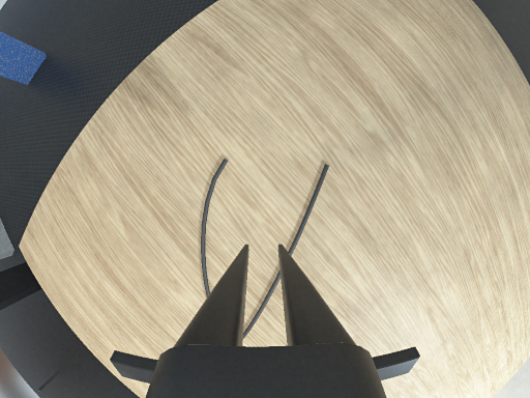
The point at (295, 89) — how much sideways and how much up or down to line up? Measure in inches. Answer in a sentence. Aiming the tool tip at the point at (295, 89) without moving forward requires 1.4 inches right and 4.6 inches up.
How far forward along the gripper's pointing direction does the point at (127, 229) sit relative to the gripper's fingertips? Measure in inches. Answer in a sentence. Looking down the gripper's axis, the fingertips are behind the point at (127, 229) by 3.8 inches.
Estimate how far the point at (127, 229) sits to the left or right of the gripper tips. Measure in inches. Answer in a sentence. In the left-right direction, the point at (127, 229) is displaced from the claw by 6.6 inches left.
